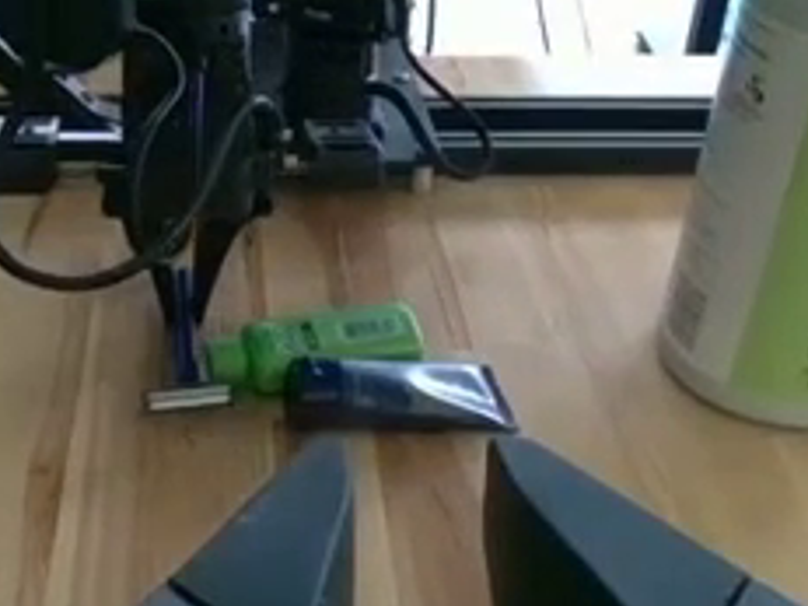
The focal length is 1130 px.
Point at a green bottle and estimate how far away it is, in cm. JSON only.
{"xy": [362, 331], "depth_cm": 52.3}
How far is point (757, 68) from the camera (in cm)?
44.7
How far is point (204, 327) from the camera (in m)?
0.557
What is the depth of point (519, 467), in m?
0.096
